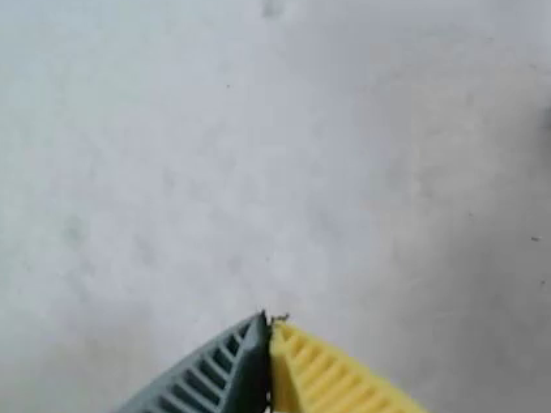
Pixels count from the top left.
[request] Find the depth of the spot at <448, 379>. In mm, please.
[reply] 189 mm
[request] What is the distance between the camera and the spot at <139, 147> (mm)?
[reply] 243 mm
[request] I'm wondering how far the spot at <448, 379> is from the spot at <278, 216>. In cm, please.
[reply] 8.3 cm
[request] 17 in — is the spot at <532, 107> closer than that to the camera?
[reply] Yes
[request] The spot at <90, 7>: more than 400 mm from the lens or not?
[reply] No
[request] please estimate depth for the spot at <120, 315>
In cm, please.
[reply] 20.8 cm
